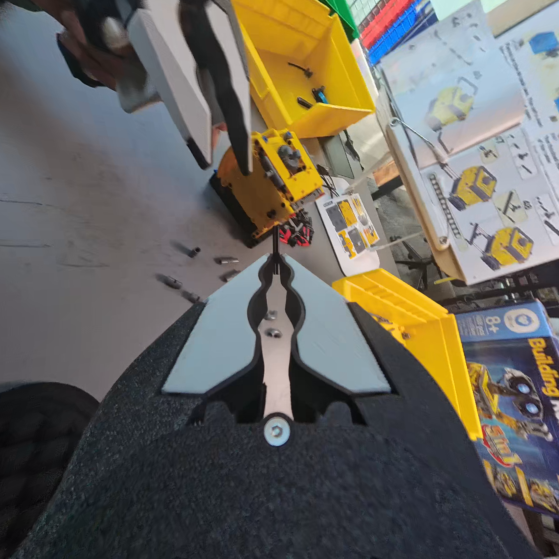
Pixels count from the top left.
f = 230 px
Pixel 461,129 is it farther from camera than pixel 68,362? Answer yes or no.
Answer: Yes
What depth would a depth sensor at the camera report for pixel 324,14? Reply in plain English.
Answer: I'd say 18.9 in.
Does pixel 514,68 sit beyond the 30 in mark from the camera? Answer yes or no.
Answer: No
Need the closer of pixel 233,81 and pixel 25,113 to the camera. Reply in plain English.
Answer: Pixel 233,81 is nearer the lens.
